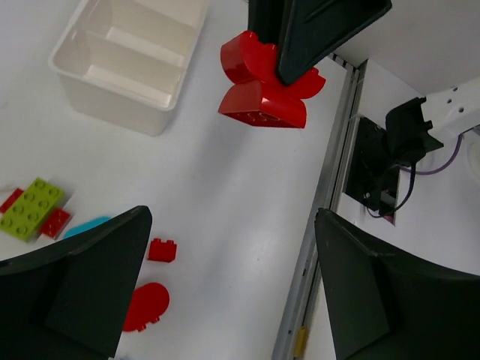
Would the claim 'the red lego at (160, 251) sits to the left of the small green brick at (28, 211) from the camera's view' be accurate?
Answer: no
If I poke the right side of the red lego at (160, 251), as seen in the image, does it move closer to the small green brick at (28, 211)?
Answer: yes
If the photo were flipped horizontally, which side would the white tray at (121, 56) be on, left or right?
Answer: right
